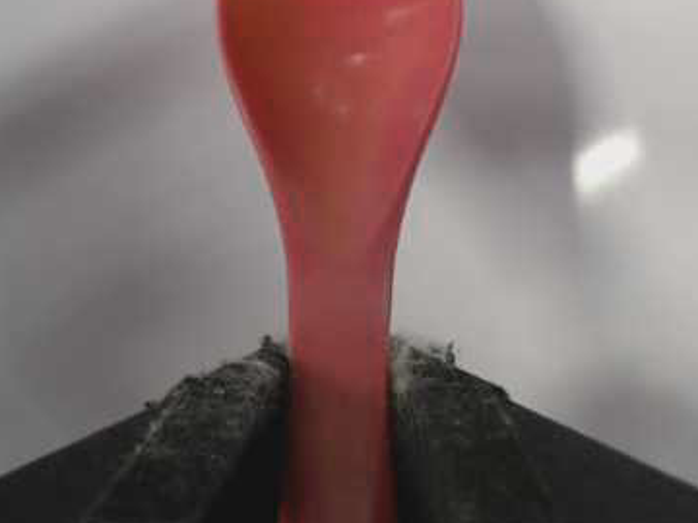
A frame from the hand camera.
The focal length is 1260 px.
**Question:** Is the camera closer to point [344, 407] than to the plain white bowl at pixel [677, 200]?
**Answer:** Yes.

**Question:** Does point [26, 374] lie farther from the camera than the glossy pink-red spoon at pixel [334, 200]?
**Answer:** Yes.

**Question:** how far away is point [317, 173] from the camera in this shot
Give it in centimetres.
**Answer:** The depth is 17.3 centimetres.

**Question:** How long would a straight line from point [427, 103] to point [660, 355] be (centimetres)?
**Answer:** It comes to 5.4 centimetres.

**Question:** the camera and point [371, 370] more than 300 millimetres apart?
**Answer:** No.

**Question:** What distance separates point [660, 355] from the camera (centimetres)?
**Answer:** 19.2 centimetres from the camera.

